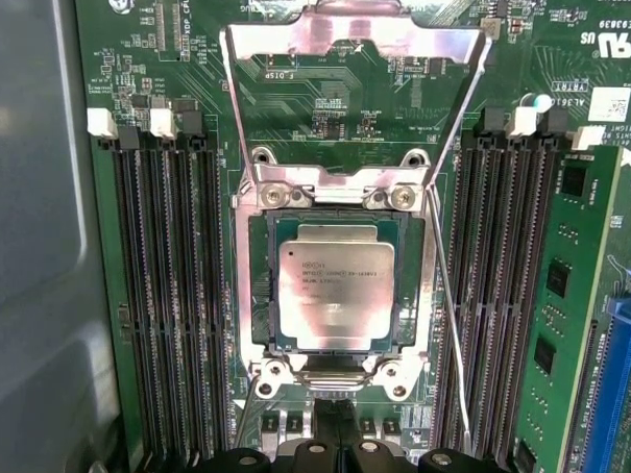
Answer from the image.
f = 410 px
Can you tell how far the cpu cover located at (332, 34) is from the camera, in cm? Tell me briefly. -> Maybe 9.0 cm.
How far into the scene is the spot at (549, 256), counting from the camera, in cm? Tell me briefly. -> I'd say 14.7 cm.
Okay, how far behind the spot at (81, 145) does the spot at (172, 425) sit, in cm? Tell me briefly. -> Depth difference is 2.9 cm.
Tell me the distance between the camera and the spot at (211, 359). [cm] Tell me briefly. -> Estimated at 16.7 cm.
